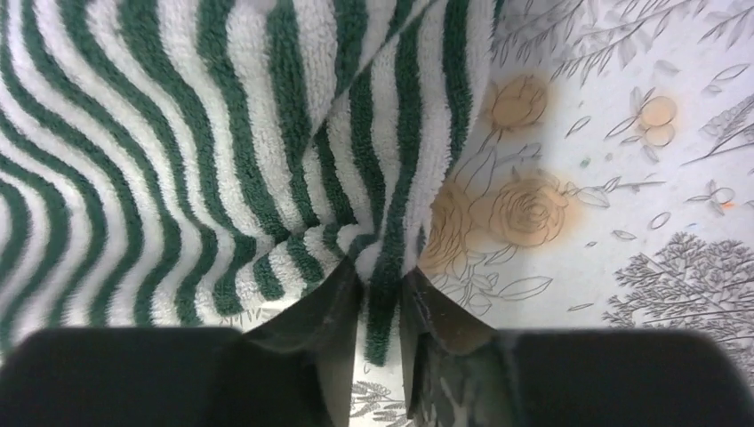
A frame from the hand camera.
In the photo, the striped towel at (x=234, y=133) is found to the left of the gripper.
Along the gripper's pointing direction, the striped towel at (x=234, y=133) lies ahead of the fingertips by 30 mm.
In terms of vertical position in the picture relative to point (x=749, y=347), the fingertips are further up.
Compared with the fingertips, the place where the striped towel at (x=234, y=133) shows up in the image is higher.
